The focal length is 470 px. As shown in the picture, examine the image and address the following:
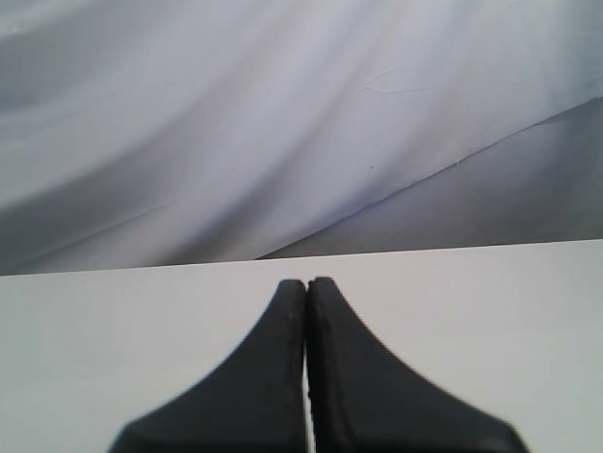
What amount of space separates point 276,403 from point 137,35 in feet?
2.996

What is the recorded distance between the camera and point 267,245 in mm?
1004

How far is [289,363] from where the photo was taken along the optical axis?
7.8 centimetres

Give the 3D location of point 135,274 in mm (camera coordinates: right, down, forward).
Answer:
(-240, 68, 692)

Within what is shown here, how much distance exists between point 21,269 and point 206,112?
0.503 m

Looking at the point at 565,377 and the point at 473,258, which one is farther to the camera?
the point at 473,258

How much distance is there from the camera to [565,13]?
0.888m

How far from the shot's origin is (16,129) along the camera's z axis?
0.890 metres

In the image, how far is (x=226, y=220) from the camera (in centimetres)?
97.2

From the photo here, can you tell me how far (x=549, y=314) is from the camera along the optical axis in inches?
21.13

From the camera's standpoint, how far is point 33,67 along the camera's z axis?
0.856 metres

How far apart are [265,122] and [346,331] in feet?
2.802

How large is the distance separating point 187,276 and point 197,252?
32.3 centimetres

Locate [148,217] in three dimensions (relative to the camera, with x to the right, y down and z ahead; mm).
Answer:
(-307, -19, 957)

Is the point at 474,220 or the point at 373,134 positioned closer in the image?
the point at 373,134

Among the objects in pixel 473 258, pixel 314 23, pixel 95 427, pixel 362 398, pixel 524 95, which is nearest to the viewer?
pixel 362 398

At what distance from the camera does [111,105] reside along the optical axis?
88.1cm

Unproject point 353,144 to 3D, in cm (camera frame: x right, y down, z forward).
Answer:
(10.5, -16.5, 94.2)

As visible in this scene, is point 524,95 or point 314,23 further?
point 524,95

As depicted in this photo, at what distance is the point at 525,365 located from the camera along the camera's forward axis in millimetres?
462

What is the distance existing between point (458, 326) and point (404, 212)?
1.649 ft

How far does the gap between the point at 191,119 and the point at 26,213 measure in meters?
0.374

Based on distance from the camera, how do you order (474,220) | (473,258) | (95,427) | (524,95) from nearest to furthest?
1. (95,427)
2. (473,258)
3. (524,95)
4. (474,220)
